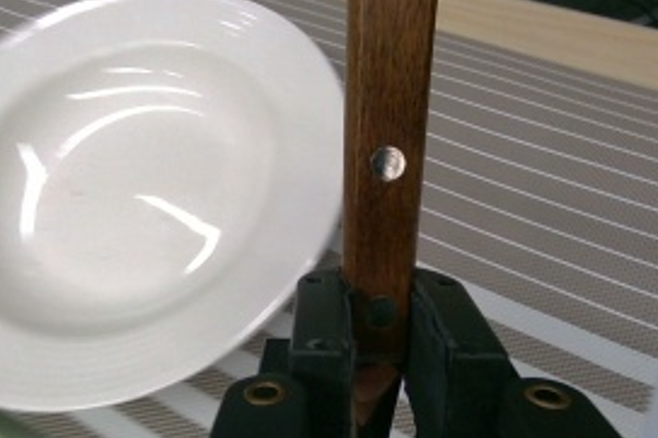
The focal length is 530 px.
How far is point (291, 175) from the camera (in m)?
0.218
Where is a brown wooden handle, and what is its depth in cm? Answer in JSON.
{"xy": [407, 35], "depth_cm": 7.2}
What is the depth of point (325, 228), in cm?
19.7
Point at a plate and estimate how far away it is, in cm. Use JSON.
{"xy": [112, 199], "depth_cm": 25.2}
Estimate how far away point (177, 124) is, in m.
0.264
